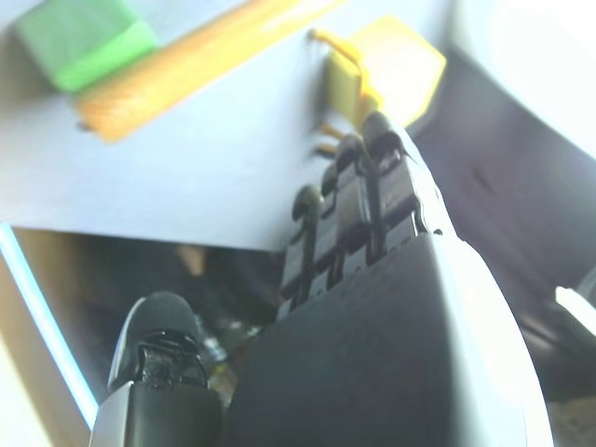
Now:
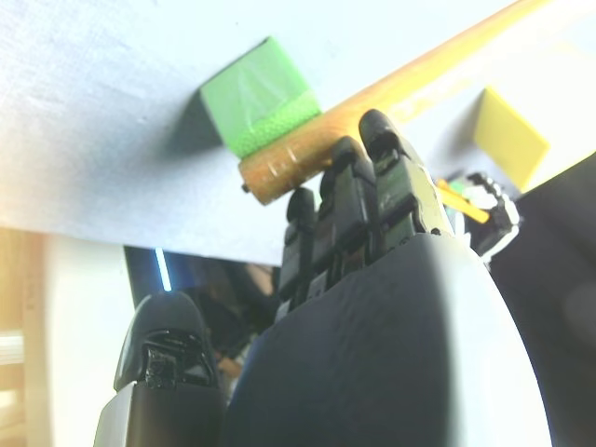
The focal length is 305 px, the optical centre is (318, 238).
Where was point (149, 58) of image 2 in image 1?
out of view
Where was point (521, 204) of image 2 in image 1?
hidden
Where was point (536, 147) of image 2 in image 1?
[372, 105]
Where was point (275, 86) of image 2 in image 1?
[103, 18]
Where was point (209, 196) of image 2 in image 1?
[49, 156]
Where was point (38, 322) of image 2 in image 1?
out of view
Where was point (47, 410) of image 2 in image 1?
out of view
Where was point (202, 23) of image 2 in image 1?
out of view
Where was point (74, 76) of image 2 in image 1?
out of view
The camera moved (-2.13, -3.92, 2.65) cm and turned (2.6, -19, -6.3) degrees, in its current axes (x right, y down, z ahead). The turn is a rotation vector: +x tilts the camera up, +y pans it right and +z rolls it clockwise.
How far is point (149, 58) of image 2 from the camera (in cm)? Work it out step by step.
In image 1: out of view, so can't triangulate
Depth ~ 18.7 cm
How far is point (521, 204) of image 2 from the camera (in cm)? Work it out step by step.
In image 1: hidden, so can't triangulate
Depth ~ 85.8 cm
